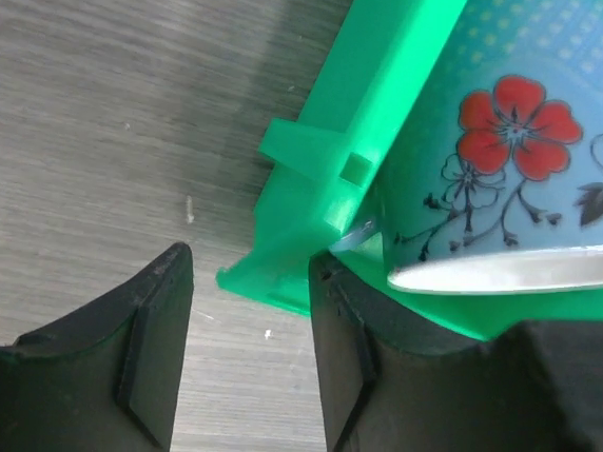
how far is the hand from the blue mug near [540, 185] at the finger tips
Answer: About 85 millimetres from the blue mug near [540, 185].
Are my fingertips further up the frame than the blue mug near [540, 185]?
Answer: No.
